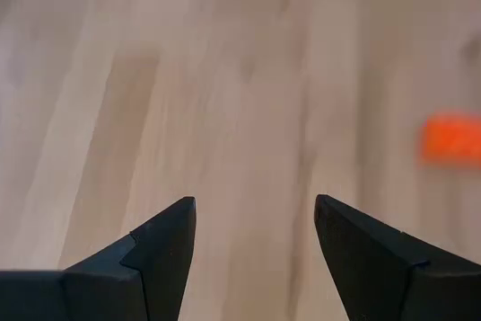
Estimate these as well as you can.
<question>How long is a straight line from the fingertips to the orange block?</question>
<answer>~19.6 cm</answer>
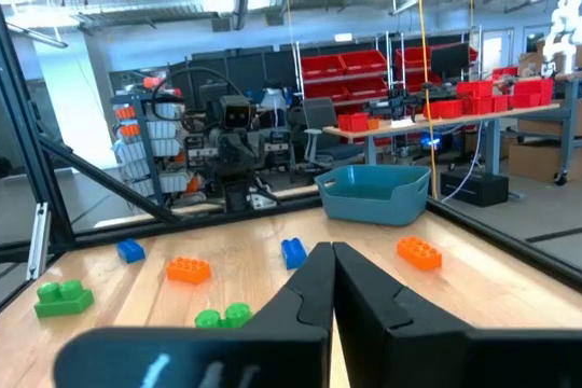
<question>How long is a straight line from the fingertips to the two-stud green block @ <210, 319>?</question>
<answer>~29.2 cm</answer>
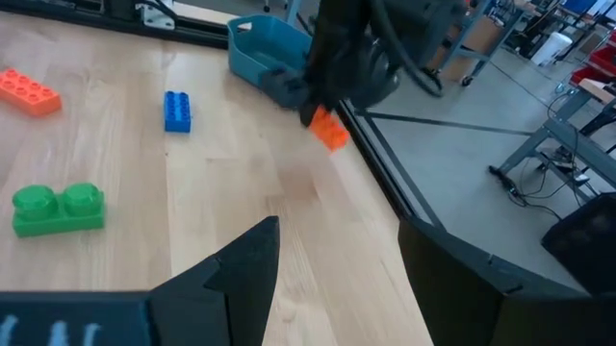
<question>How long is a straight line from the fingertips to the blue block @ <176, 105>?</question>
<answer>~37.7 cm</answer>
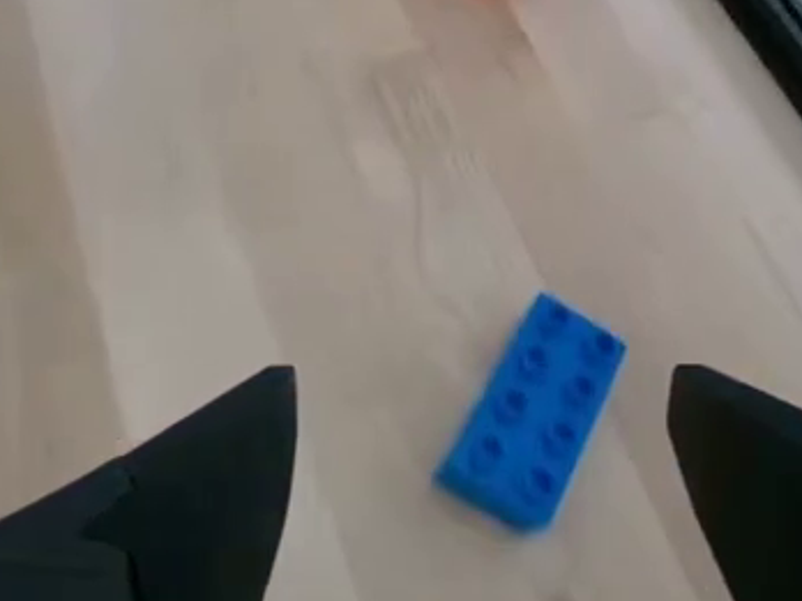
<question>How long is a straight line from the fingertips to the blue block @ <508, 468>?</question>
<answer>~10.0 cm</answer>
